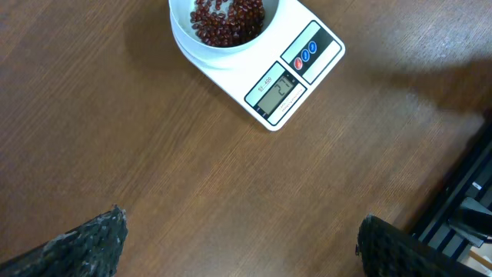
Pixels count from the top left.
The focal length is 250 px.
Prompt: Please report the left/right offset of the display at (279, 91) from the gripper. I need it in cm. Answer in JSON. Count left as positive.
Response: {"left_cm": -4.3}

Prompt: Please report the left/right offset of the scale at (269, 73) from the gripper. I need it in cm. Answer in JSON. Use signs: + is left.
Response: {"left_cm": -3.0}

